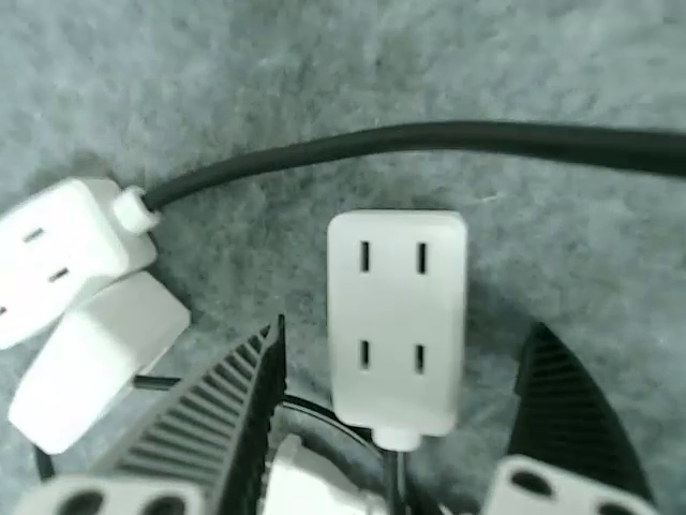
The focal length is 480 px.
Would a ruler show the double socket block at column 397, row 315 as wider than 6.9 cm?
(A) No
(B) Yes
(A) No

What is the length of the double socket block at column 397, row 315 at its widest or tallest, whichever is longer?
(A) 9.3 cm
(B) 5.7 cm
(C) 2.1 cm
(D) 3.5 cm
(B) 5.7 cm

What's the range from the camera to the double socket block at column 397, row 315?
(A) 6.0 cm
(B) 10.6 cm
(B) 10.6 cm

